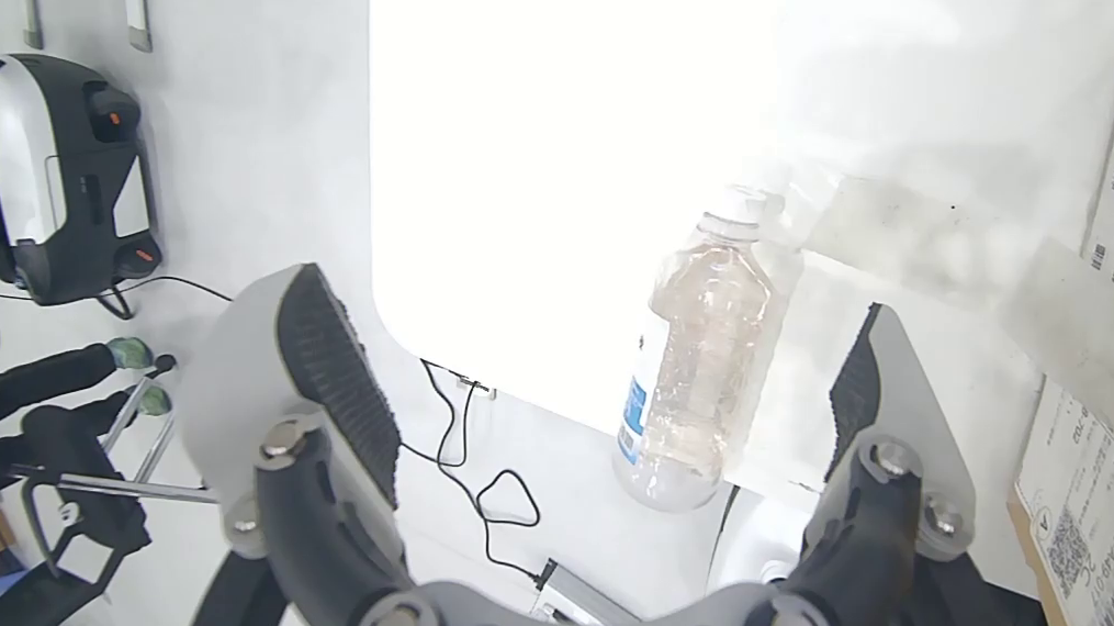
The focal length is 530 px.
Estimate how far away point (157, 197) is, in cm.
151.2
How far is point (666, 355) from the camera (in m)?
0.276
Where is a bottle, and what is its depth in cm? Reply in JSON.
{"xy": [709, 309], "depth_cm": 28.3}
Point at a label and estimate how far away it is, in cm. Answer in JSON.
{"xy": [655, 328], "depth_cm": 27.0}
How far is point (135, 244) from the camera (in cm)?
148.8
